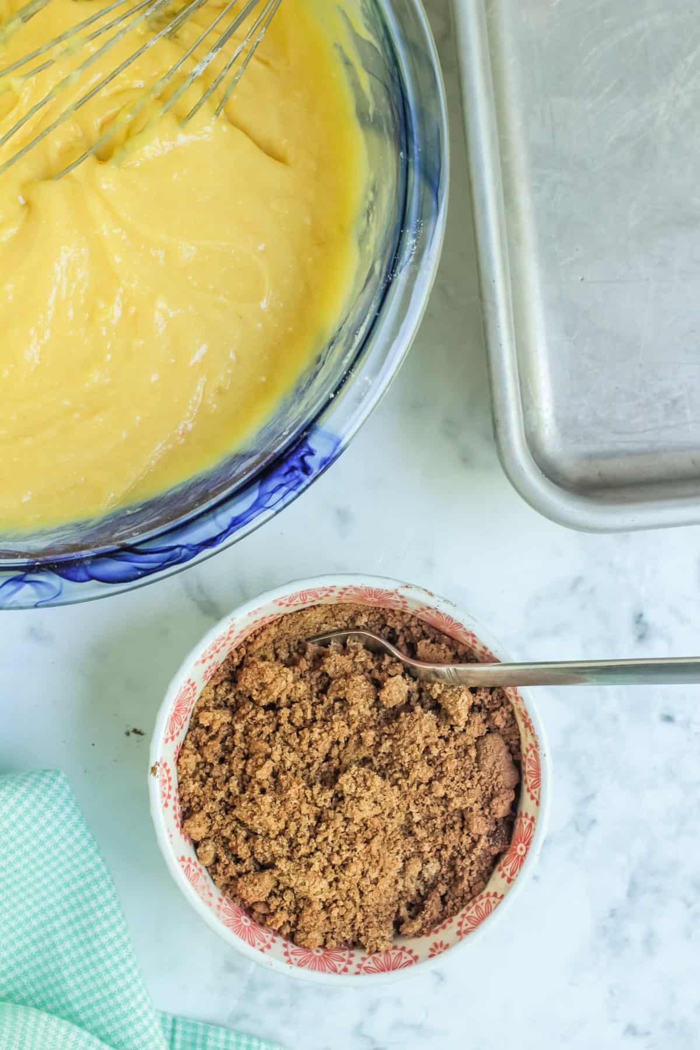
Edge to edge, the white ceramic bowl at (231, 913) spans 4.7 in.
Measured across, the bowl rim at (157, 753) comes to 4.7 in.
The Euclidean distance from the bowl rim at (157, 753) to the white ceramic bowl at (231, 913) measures 2.1 in.
